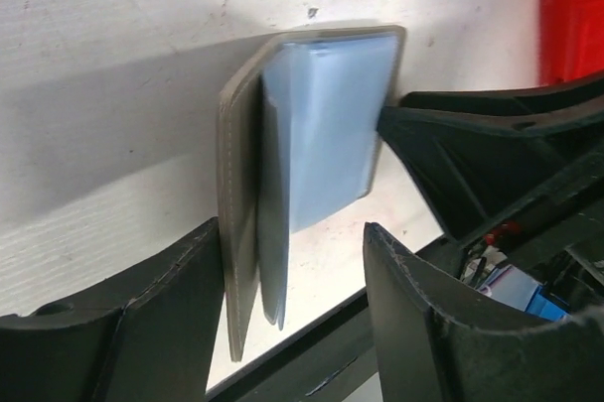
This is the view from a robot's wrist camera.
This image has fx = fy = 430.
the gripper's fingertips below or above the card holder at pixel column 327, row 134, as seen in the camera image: below
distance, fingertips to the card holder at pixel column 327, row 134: 7.0 centimeters
